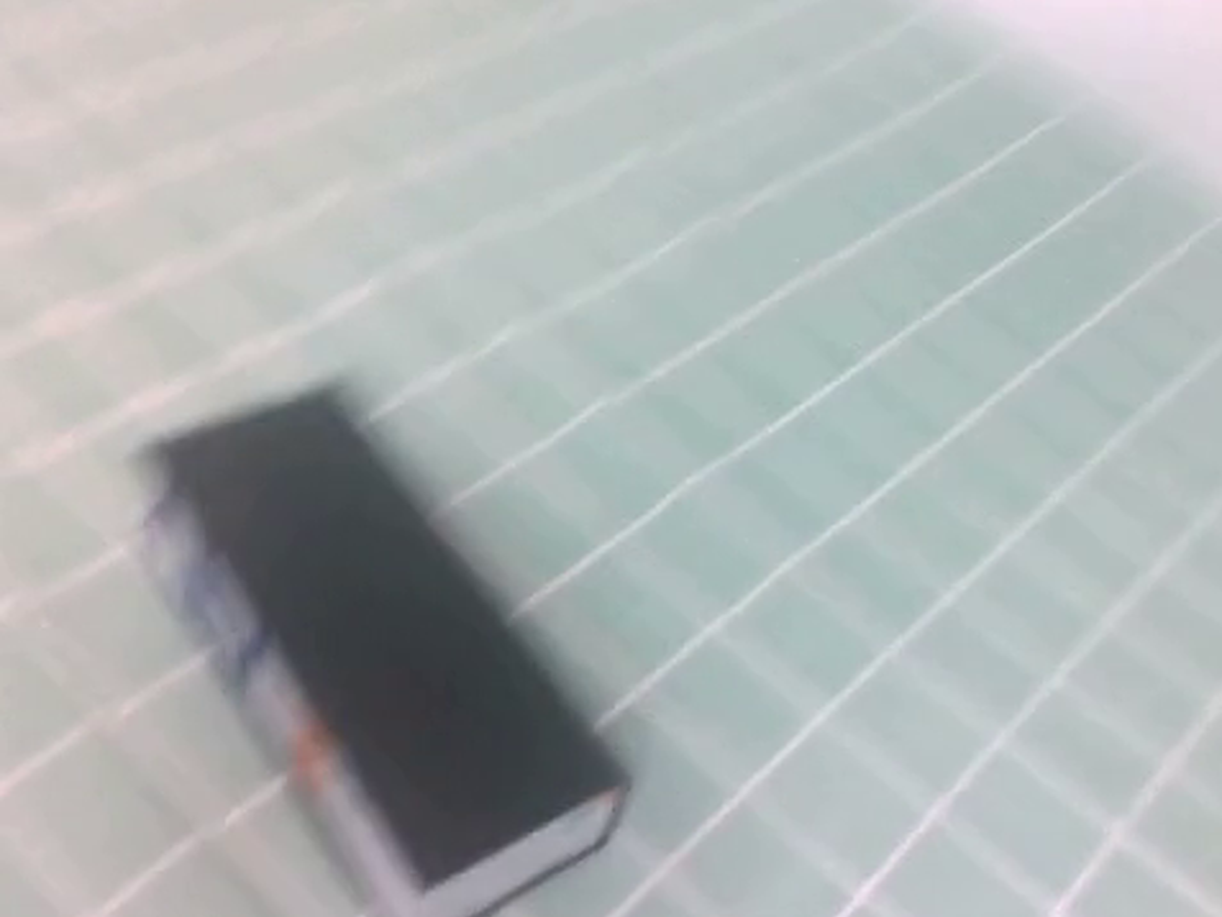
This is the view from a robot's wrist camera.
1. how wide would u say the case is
8 cm
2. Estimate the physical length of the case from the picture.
17 cm
